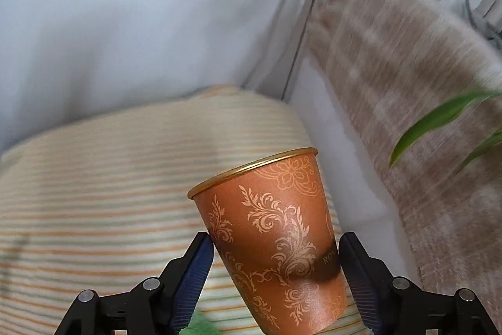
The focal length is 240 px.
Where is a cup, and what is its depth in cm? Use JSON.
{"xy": [264, 211], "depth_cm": 9.0}
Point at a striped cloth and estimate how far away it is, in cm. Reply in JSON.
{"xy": [89, 206], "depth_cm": 17.2}
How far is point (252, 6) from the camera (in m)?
0.219
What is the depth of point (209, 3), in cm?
20.2
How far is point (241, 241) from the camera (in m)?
0.092
